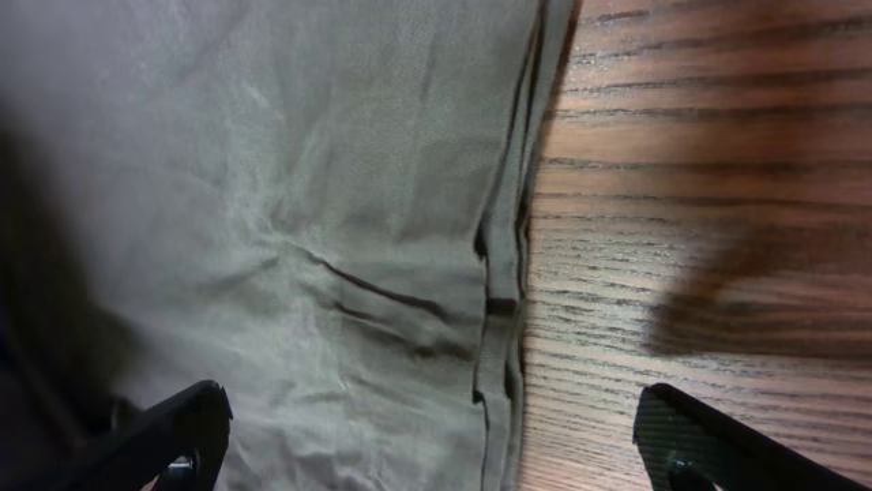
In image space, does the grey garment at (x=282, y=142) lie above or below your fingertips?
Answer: above
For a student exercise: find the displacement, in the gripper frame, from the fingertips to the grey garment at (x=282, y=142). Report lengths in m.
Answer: left 0.042 m, up 0.045 m and forward 0.053 m
